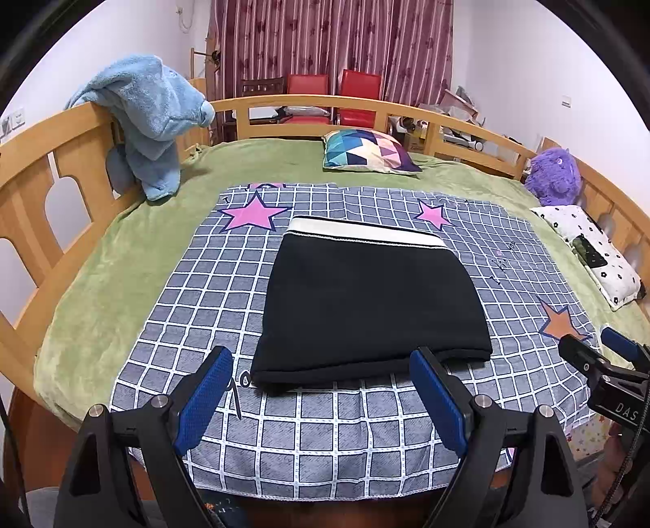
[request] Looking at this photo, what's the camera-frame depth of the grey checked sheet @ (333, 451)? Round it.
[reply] The camera is 23 centimeters from the grey checked sheet @ (333, 451).
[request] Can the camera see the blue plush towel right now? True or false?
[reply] true
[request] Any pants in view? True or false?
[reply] true
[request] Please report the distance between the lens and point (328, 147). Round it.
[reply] Approximately 83 centimeters.
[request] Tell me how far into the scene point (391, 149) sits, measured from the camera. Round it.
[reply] Maybe 82 centimeters.
